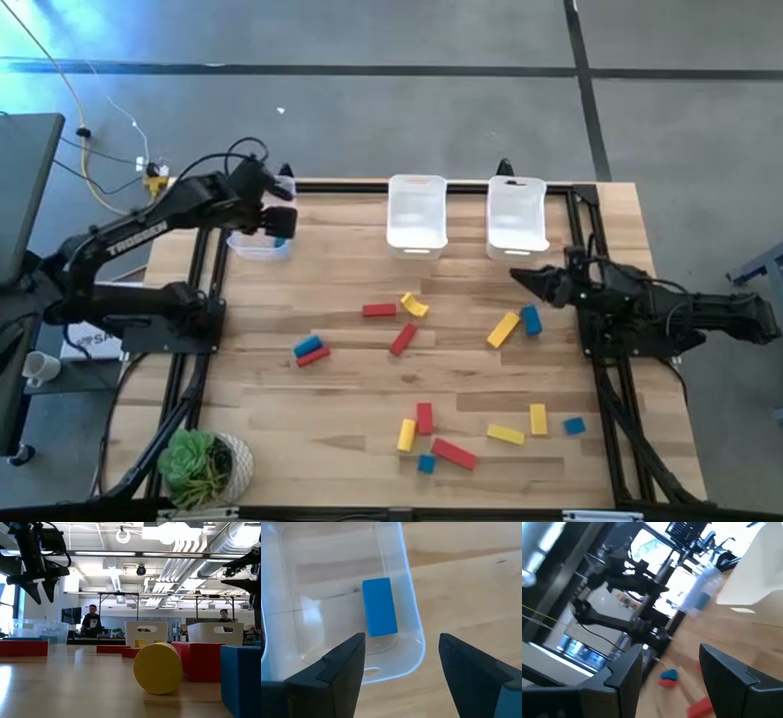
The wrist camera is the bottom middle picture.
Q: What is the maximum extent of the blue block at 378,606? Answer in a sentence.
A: The real-world length of the blue block at 378,606 comes to approximately 6.1 cm.
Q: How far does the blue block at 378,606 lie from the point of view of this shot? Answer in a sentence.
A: From where the picture was taken, the blue block at 378,606 is about 21.7 cm away.
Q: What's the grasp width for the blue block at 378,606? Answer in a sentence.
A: Width-wise, the blue block at 378,606 comes in at 3.1 cm.
